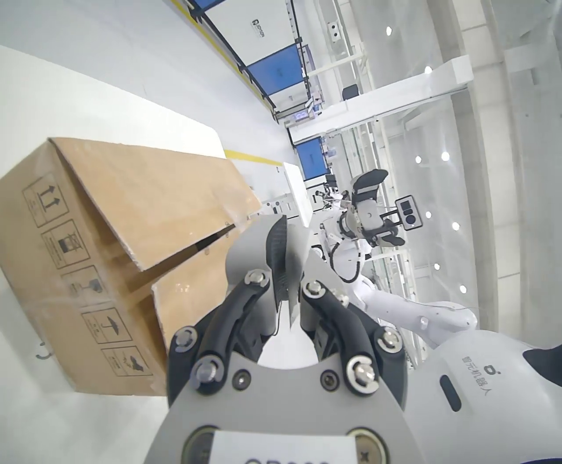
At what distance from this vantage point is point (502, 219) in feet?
11.332

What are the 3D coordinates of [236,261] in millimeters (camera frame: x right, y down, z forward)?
(-24, 15, 102)

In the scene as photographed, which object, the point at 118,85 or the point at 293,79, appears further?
the point at 293,79

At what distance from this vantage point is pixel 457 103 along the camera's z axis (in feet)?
12.143

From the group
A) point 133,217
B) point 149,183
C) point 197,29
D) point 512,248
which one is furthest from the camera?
point 512,248

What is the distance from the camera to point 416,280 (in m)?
5.726

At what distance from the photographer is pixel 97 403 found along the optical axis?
0.240 meters

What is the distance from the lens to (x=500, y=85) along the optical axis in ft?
9.548

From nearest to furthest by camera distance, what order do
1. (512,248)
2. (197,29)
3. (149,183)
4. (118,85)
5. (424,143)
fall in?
1. (149,183)
2. (118,85)
3. (197,29)
4. (512,248)
5. (424,143)

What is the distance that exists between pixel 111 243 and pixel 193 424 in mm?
167

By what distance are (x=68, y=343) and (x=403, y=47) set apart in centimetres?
612.2

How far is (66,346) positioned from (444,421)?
546 millimetres

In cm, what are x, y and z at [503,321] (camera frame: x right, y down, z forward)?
(444.1, 185.3, 393.7)

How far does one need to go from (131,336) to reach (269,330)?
15.0 cm

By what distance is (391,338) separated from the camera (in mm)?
70

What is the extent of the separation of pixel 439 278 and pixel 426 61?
5.044m

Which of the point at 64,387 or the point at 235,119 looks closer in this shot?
the point at 64,387

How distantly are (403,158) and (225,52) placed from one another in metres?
4.711

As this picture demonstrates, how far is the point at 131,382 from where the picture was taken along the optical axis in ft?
0.613

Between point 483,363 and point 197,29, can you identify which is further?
point 197,29

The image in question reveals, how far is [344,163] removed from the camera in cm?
591.5

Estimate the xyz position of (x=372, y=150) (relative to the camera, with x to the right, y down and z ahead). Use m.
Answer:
(2.282, -2.161, 5.565)

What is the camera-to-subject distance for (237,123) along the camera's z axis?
8.594 feet
